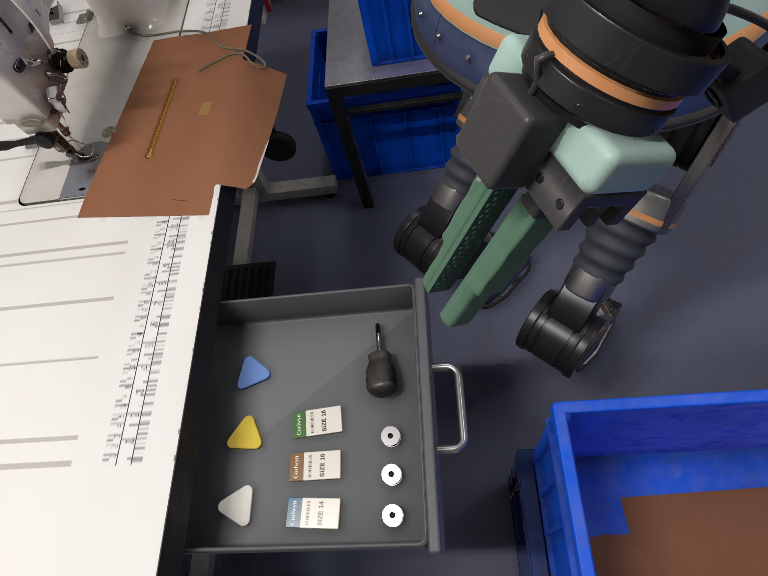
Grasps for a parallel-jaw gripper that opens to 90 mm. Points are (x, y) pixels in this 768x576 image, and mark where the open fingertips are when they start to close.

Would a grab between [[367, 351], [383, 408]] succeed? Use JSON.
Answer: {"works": true}

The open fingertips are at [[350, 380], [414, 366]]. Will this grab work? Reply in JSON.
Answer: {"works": false, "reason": "blocked"}

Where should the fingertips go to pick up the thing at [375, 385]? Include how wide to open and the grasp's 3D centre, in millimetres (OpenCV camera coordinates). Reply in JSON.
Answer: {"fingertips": [[360, 379], [406, 374]], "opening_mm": 54, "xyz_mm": [-1, 103, 606]}

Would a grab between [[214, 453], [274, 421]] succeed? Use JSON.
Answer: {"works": true}

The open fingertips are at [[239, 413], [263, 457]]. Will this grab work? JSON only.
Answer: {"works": true}

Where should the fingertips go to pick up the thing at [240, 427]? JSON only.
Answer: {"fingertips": [[215, 455], [274, 420]]}

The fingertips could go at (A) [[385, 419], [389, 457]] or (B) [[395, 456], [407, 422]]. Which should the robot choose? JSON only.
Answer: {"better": "A", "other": "slips"}

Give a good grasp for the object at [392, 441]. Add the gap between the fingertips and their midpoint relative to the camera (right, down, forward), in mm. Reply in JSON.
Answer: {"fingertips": [[386, 454], [395, 419]], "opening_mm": 39, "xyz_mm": [8, 165, 578]}

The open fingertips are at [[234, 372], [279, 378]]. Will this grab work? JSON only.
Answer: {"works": true}

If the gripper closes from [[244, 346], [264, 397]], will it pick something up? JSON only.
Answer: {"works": true}

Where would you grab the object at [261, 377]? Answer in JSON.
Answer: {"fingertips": [[236, 398], [271, 359]]}

